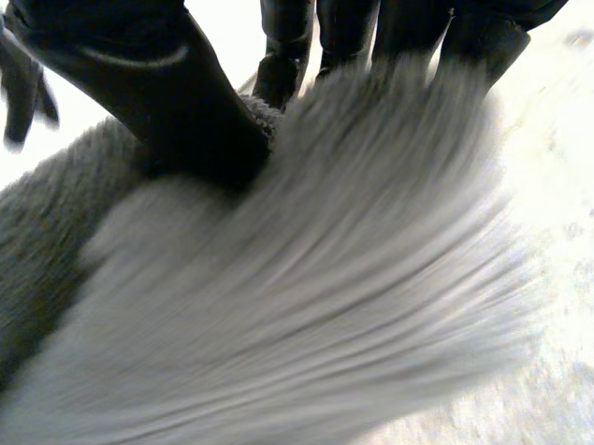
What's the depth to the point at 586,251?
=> About 53.7 cm from the camera.
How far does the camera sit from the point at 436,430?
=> 51.0 cm from the camera.
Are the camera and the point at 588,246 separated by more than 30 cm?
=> Yep
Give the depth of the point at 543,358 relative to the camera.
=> 51.2 cm, roughly.
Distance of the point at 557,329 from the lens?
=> The point at 557,329 sits about 51.6 cm away.
